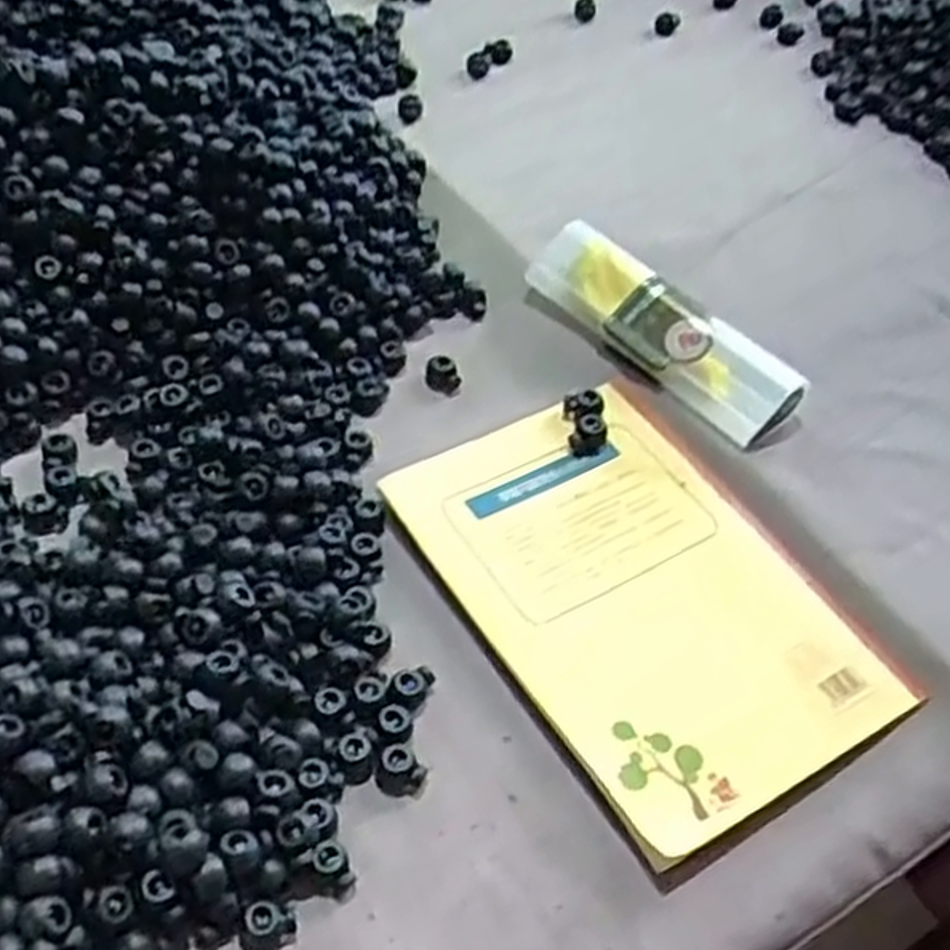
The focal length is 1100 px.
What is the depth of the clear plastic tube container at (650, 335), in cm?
54.9
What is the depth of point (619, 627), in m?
0.468
